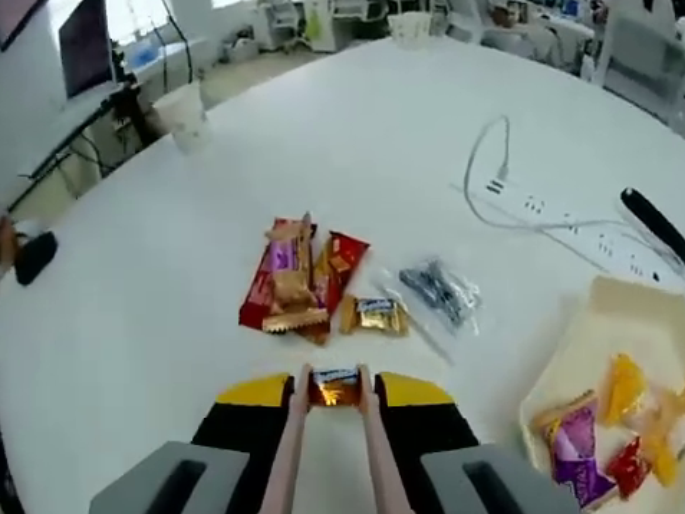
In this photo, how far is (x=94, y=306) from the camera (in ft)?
0.754

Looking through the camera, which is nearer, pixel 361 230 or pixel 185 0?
pixel 361 230

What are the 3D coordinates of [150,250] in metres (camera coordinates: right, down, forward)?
(-0.196, -0.003, 0.267)

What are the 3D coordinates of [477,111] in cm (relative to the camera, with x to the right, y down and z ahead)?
(19.1, -20.0, 36.0)

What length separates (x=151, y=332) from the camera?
0.209 metres

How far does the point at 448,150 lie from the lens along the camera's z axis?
12.06 inches

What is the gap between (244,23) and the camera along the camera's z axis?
3442 millimetres

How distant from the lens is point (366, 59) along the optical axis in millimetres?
545

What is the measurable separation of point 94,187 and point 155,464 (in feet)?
1.754

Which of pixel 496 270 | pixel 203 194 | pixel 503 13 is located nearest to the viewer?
pixel 496 270

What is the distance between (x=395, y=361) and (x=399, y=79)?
0.462m

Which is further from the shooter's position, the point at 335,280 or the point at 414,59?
the point at 414,59

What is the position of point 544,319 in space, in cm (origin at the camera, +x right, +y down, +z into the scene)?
(14.3, 4.7, 17.9)

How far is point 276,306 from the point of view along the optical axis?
0.611 ft

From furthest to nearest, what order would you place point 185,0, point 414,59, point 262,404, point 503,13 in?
1. point 185,0
2. point 503,13
3. point 414,59
4. point 262,404

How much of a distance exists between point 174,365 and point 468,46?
2.831 ft

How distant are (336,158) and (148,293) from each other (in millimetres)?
236

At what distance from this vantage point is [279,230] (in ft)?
0.727

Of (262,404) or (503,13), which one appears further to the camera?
(503,13)

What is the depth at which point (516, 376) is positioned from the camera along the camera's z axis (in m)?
0.160

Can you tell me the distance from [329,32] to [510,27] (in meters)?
2.398

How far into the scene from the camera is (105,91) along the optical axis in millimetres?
388

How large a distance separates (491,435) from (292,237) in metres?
0.185
